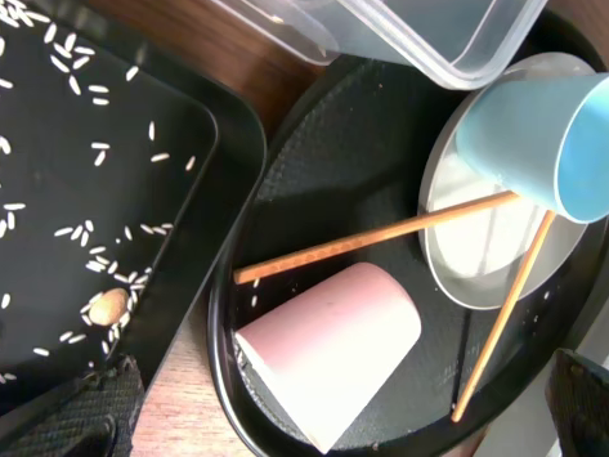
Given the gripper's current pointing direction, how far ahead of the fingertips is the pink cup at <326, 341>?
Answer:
approx. 89 mm
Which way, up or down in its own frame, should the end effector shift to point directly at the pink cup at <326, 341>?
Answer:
down
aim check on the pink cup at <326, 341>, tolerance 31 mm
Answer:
nope
